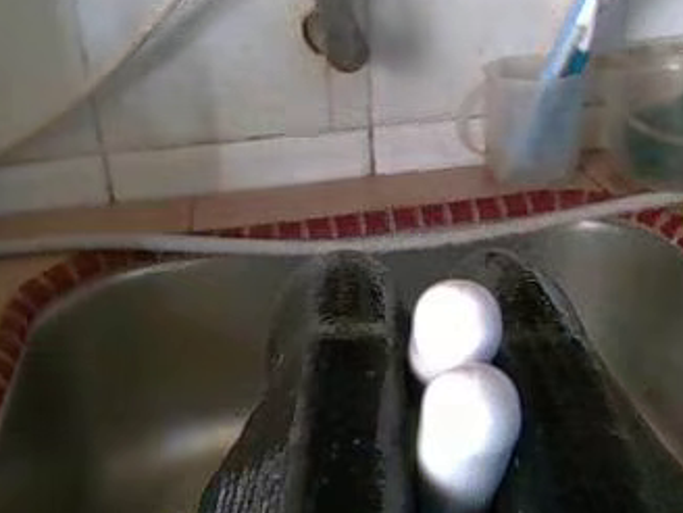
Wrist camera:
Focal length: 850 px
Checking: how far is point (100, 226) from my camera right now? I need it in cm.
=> roughly 56.3 centimetres
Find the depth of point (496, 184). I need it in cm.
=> roughly 58.2 centimetres
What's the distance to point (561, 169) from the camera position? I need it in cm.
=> roughly 56.6 centimetres
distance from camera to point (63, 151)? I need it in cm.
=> roughly 57.3 centimetres
